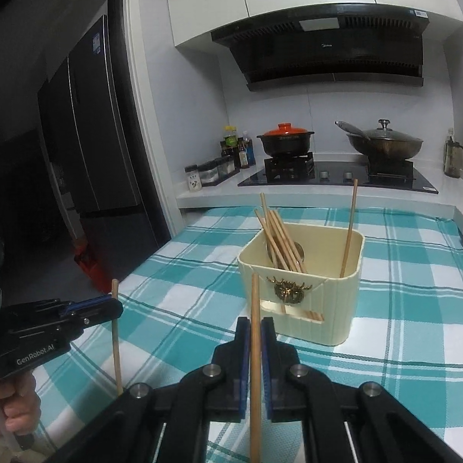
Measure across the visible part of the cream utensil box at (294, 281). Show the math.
True span ≈ 15.1 cm
Opposite edges: (241, 275), (358, 289)
Span in the image = √((358 − 241)² + (289 − 275)²) = 118 px
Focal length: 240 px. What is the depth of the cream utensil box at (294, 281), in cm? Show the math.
Distance = focal length × true span / span in the image = 240 × 15.1 / 118 = 30.7 cm
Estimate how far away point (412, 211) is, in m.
0.58
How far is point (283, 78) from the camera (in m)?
0.89
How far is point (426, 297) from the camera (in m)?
0.33
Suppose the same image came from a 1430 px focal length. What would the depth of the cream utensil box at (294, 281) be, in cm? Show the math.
Distance = focal length × true span / span in the image = 1430 × 15.1 / 118 = 183.0 cm
